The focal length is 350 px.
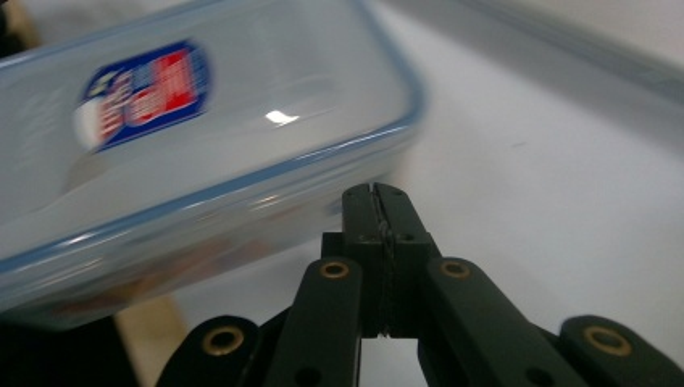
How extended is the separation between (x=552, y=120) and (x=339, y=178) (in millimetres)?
151

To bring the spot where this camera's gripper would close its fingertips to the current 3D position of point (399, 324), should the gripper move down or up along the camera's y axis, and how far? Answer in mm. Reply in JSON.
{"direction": "down", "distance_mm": 23}

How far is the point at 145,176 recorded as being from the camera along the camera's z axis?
0.385ft

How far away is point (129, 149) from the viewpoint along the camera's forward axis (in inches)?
4.86

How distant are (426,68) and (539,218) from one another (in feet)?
0.39

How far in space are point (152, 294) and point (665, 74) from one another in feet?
0.94

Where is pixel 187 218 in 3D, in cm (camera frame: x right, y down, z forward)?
(-5.0, 0.8, 11.3)

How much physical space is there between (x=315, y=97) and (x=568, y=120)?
5.93 inches

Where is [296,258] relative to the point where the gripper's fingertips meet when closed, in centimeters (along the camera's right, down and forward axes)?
(-3.1, 2.5, 5.8)

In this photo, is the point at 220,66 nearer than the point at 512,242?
Yes

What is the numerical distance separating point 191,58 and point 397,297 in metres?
0.13

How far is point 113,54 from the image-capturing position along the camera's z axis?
15.1 centimetres

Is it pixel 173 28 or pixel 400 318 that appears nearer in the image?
pixel 400 318

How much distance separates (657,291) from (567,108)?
104 millimetres

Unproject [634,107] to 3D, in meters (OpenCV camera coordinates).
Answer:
(0.163, -0.048, 0.193)

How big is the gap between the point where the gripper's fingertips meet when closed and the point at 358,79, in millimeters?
53

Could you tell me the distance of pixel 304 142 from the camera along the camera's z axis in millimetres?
119

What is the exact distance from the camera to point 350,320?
5.7 centimetres

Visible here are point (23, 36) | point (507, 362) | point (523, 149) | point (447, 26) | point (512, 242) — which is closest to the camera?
point (507, 362)

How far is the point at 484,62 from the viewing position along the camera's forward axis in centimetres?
22.5

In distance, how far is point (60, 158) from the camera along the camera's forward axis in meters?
0.13

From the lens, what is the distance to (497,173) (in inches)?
7.15

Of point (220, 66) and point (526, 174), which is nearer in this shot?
point (220, 66)

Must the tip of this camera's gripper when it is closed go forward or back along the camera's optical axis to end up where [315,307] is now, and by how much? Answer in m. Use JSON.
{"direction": "back", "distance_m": 0.053}

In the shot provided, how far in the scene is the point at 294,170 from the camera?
113 millimetres

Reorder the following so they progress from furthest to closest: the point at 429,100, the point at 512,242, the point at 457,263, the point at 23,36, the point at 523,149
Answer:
1. the point at 23,36
2. the point at 429,100
3. the point at 523,149
4. the point at 512,242
5. the point at 457,263

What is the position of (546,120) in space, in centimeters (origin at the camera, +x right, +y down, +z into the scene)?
(11.5, -4.1, 19.5)
